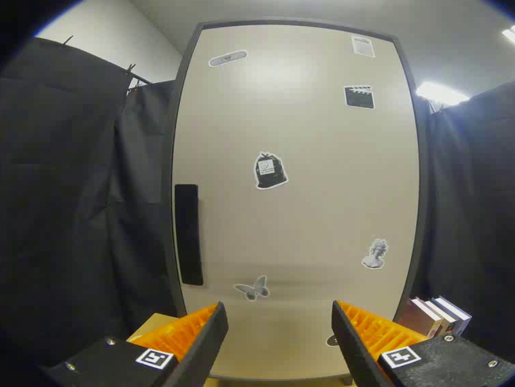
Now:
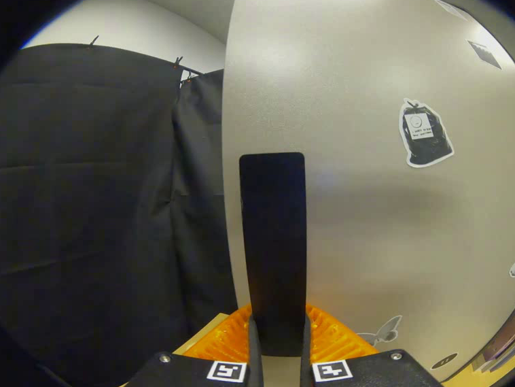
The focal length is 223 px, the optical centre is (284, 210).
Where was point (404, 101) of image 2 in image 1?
[259, 153]
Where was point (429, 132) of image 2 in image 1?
[272, 170]
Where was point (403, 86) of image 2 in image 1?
[260, 141]
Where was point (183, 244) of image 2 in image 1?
[117, 247]
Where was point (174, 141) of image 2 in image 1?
[113, 149]
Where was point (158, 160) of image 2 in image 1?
[98, 166]
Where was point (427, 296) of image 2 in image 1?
[275, 265]
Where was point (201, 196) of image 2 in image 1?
[133, 202]
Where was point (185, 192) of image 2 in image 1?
[119, 198]
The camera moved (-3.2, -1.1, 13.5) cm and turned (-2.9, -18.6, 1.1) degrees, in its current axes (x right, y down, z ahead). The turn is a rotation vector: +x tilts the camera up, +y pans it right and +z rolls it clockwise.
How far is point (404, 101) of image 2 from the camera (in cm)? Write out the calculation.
Same point in image 1: (259, 153)
Lens distortion: too large to triangulate
Estimated depth ~ 11.9 cm
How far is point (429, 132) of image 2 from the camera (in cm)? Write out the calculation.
Same point in image 1: (272, 170)
Lens distortion: too large to triangulate
Estimated depth ~ 12.0 cm
